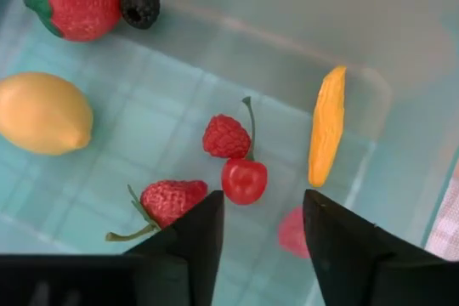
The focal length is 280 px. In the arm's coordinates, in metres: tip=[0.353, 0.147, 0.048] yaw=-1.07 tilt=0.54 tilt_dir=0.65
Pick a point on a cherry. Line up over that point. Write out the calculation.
Cherry: at (244, 180)
Going straight down, the gripper lands at: (266, 204)
Error right in the picture ≈ -0.011 m
Error up in the picture ≈ 0.012 m
Picture right, in the arm's axes = (cos(yaw), sin(yaw)) = (cos(-1.07), sin(-1.07)) = (0.480, -0.877)
Picture up, in the arm's axes = (-sin(yaw), cos(yaw)) = (0.877, 0.480)
Move = error right * picture right + error up * picture up = -0.011 * (0.480, -0.877) + 0.012 * (0.877, 0.480) = (0.005, 0.015) m
New position = tip + move = (0.353, 0.147) + (0.005, 0.015) = (0.358, 0.162) m
Length of the move = sqrt(0.005^2 + 0.015^2) = 0.016 m
Lined up before moving (within 0.02 m)? 0.016 < 0.02, so yes
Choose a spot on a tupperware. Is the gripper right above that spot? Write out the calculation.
Tupperware: at (408, 170)
Going straight down, the gripper lands at: (266, 204)
Error right in the picture ≈ 0.079 m
Error up in the picture ≈ 0.018 m
Picture right, in the arm's axes = (cos(yaw), sin(yaw)) = (cos(-1.07), sin(-1.07)) = (0.480, -0.877)
Picture up, in the arm's axes = (-sin(yaw), cos(yaw)) = (0.877, 0.480)
Move = error right * picture right + error up * picture up = 0.079 * (0.480, -0.877) + 0.018 * (0.877, 0.480) = (0.054, -0.061) m
New position = tip + move = (0.353, 0.147) + (0.054, -0.061) = (0.407, 0.086) m
Length of the move = sqrt(0.054^2 + (-0.061)^2) = 0.081 m
Lined up (within 0.02 m)? 0.081 >= 0.02, so no
